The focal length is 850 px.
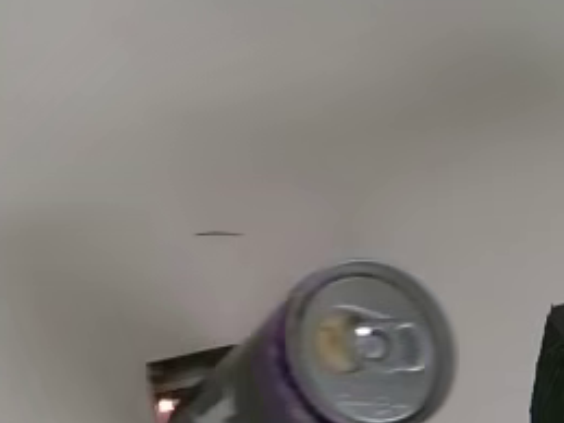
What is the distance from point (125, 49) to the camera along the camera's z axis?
0.440 m

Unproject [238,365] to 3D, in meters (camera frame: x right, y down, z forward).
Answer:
(-0.015, 0.051, 0.282)

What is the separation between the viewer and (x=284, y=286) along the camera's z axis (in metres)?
0.415

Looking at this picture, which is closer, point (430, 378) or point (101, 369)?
point (430, 378)

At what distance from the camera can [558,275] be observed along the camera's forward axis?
477 millimetres

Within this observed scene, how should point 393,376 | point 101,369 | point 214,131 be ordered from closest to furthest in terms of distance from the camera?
1. point 393,376
2. point 101,369
3. point 214,131

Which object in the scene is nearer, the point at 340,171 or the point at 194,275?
the point at 194,275

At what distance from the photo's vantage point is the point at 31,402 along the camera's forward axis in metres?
0.352

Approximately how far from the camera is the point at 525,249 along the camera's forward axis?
18.79 inches

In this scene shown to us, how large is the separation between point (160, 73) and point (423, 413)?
25.6 centimetres

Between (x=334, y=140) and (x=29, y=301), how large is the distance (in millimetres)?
184

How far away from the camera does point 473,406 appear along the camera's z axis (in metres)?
0.423

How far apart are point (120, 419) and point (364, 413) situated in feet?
0.509

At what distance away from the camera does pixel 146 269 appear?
394 millimetres

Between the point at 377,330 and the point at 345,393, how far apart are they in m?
0.023

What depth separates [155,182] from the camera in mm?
415

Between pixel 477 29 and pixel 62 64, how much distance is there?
26.1 centimetres

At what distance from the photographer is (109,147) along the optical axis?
41.4 centimetres

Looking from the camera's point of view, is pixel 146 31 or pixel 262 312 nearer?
pixel 262 312

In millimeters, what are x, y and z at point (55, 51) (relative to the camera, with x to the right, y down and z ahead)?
(-112, -79, 426)

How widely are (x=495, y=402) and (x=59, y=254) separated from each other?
227 millimetres

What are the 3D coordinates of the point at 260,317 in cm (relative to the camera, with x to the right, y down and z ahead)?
(-1.0, 5.1, 40.4)

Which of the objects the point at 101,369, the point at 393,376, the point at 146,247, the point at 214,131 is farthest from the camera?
the point at 214,131
